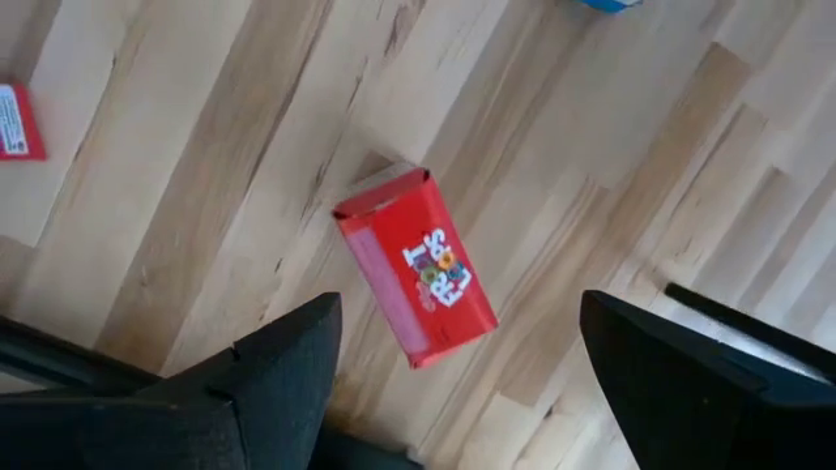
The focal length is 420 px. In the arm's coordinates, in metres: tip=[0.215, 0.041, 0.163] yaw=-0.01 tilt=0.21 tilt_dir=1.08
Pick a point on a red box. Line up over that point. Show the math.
Red box: pixel (393, 219)
Where the gripper would land: (440, 261)
Gap right in the picture ~ -0.017 m
Gap up in the picture ~ 0.016 m
Picture right, in the arm's axes = (cos(yaw), sin(yaw)) = (cos(-0.01), sin(-0.01)) = (1.000, -0.010)
Picture up, in the arm's axes = (-sin(yaw), cos(yaw)) = (0.010, 1.000)
Move = gap right * picture right + gap up * picture up = -0.017 * (1.000, -0.010) + 0.016 * (0.010, 1.000) = (-0.017, 0.016) m
Goal = tip + move = (0.215, 0.041) + (-0.017, 0.016) = (0.198, 0.057) m
Distance to move = sqrt((-0.017)**2 + 0.016**2) = 0.023 m
Already lined up (within 0.02 m)? 0.023 >= 0.02, so no
